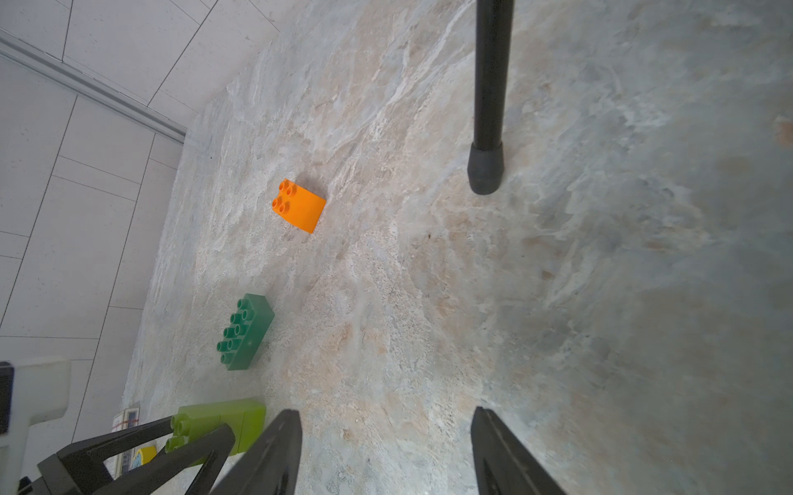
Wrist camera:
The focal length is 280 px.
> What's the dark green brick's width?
3 cm
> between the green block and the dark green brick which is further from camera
the dark green brick
